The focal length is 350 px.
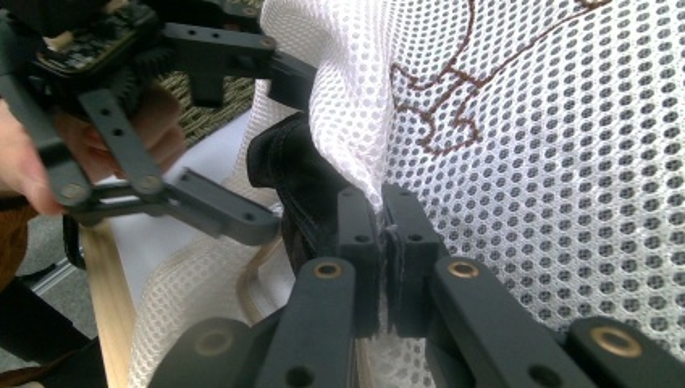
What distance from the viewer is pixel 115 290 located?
246 millimetres

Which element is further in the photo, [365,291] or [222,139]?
[222,139]

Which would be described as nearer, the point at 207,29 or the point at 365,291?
the point at 365,291

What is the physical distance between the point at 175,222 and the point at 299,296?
22.6 cm

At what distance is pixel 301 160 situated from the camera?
14.0 centimetres

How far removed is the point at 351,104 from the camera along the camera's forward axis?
13.0 centimetres

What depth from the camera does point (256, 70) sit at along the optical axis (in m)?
0.176

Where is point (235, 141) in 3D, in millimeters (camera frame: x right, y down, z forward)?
(-89, -43, 293)

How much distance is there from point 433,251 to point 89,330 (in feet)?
4.259

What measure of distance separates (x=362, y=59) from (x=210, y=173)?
18.4 centimetres

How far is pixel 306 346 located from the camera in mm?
52

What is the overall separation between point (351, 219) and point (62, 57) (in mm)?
120

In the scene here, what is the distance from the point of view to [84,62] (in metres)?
0.125

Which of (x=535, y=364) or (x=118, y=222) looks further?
(x=118, y=222)

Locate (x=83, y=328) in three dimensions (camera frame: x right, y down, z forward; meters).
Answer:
(-0.779, 0.408, 1.047)

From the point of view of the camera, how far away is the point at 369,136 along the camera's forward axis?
117 millimetres

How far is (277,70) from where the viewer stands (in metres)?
0.174

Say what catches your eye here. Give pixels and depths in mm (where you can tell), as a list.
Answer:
- black garment [291,173]: 138 mm
- white mesh bag [525,186]
